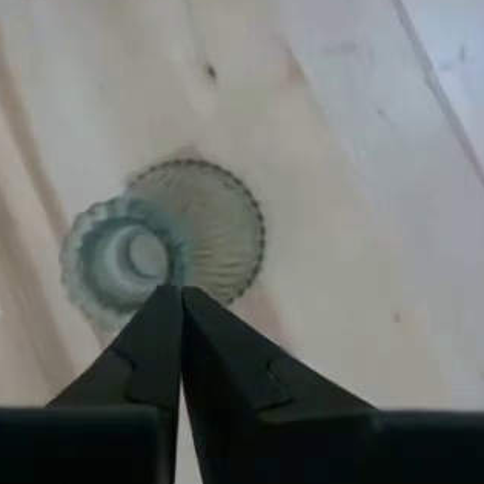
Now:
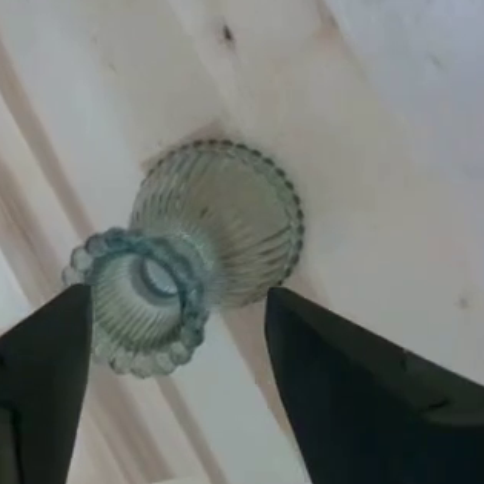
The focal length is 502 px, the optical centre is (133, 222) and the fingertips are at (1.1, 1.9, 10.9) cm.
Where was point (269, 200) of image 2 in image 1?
[239, 213]
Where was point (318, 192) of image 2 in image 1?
[281, 214]
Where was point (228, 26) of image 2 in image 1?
[211, 64]
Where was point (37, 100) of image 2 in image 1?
[33, 112]
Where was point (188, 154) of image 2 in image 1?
[168, 170]
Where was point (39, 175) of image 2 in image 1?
[25, 181]
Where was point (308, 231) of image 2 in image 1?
[268, 244]
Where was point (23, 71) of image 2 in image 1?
[23, 85]
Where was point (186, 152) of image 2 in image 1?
[167, 169]
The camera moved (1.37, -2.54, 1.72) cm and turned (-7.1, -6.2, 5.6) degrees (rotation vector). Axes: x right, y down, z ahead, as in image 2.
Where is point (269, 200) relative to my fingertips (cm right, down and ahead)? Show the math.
Same point in image 1: (239, 213)
Lens distortion: small
With the camera's turn undone = (239, 213) rotated by (7.1, 6.2, -5.6) degrees = (294, 136)
Disparity in y = 136 - 200 = -64 px
Pixels from centre = 136 - 222 = -86 px
Depth = (focal length × move down - pixels from centre × move ahead) / disparity = (502 × (-2.54) - (-86) × 1.72) / (-64) = (-1275.08 - (-147.92)) / (-64) = -1127.16 / (-64) = 17.6 cm
Right of the camera = (x - centre x) × depth / focal length = (269 - 133) × 17.6 / 502 = 4.8 cm
Down from the camera = (y - centre y) × depth / focal length = (200 - 222) × 17.6 / 502 = -0.8 cm
From the fingertips = (right, down, depth) - fingertips = (4.8, -0.8, 17.6) - (1.1, 1.9, 10.9) = (3.7, -2.7, 6.7) cm
Is that point where the fingertips would close? no
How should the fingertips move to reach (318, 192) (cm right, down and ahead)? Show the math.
Same point in image 1: (281, 214)
Lens distortion: small
With the camera's turn undone = (281, 214) rotated by (7.1, 6.2, -5.6) degrees = (340, 132)
Disparity in y = 132 - 192 = -60 px
Pixels from centre = 132 - 222 = -90 px
Depth = (focal length × move down - pixels from centre × move ahead) / disparity = (502 × (-2.54) - (-90) × 1.72) / (-60) = (-1275.08 - (-154.8)) / (-60) = -1120.28 / (-60) = 18.7 cm
Right of the camera = (x - centre x) × depth / focal length = (318 - 133) × 18.7 / 502 = 6.9 cm
Down from the camera = (y - centre y) × depth / focal length = (192 - 222) × 18.7 / 502 = -1.1 cm
From the fingertips = (right, down, depth) - fingertips = (6.9, -1.1, 18.7) - (1.1, 1.9, 10.9) = (5.8, -3.0, 7.8) cm
Is that point where the fingertips would close? no
